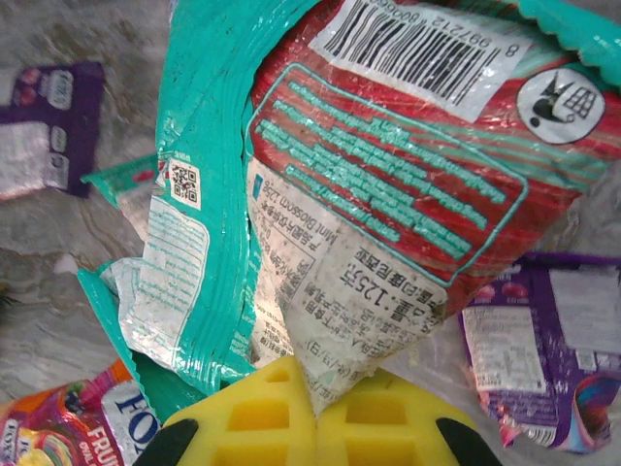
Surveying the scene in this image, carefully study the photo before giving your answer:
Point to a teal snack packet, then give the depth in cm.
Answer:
(388, 146), 6.6 cm

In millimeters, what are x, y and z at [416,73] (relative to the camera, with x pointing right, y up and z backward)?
(18, 28, -66)

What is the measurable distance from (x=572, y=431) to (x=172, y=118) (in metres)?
0.29

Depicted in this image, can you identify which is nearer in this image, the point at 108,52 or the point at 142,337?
the point at 142,337

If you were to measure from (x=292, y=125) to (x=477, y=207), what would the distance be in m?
0.04

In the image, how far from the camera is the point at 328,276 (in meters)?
0.07

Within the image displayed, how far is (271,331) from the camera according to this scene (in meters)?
0.10

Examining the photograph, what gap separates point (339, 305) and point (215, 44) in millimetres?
66

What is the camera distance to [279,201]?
7.5 centimetres

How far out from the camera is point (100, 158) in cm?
34.6

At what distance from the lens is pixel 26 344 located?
31.1 centimetres

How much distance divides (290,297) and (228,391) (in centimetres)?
2.2

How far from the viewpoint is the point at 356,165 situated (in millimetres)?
68

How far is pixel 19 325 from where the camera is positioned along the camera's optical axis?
31.4 centimetres

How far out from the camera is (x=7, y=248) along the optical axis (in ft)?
1.08

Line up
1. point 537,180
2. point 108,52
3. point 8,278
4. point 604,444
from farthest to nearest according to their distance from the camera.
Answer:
point 108,52
point 8,278
point 604,444
point 537,180

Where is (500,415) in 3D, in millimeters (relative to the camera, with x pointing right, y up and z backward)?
(129, -124, -256)

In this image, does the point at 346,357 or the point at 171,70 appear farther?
the point at 171,70
